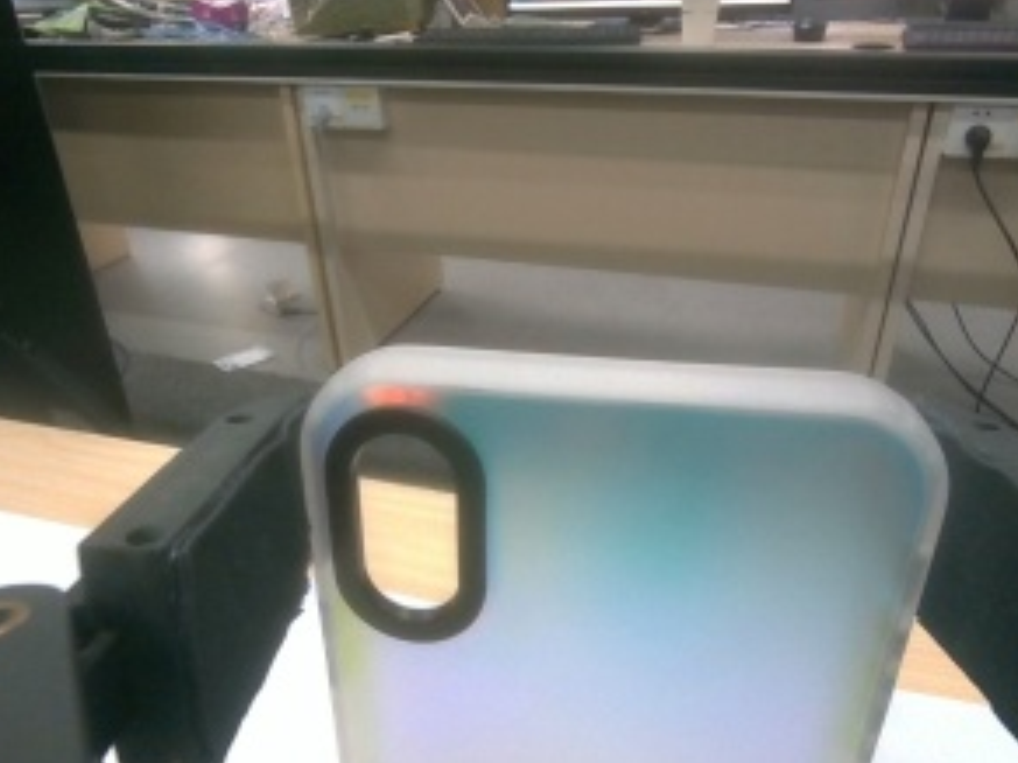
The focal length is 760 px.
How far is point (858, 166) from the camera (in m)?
1.337
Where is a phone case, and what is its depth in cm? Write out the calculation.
Location: (655, 656)
Endpoints: (316, 575), (921, 575)
Span in pixels = 921 - 316 = 605 px
Actual span ≈ 6.7 cm
Depth = focal length · actual span / span in pixels = 760 · 6.7 / 605 = 8.4 cm
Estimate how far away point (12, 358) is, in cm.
137.5
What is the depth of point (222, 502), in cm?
7.8
